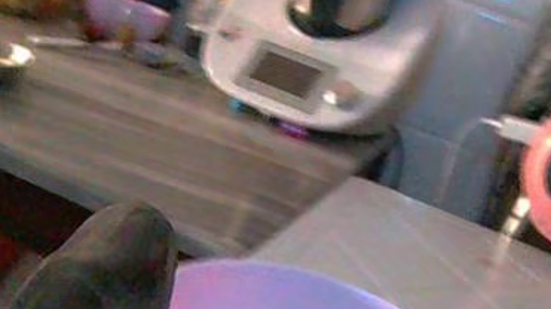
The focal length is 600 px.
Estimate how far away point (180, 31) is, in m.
1.118
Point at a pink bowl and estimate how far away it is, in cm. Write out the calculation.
Pixel: (110, 9)
Edges: (87, 9), (164, 29)
Apparent size = sqrt((164 - 87)**2 + (29 - 9)**2) = 80 px
Real size ~ 13.0 cm
Depth = focal length * real size / apparent size = 600 * 13.0 / 80 = 97.5 cm
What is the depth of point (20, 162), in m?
0.481
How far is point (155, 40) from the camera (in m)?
1.053
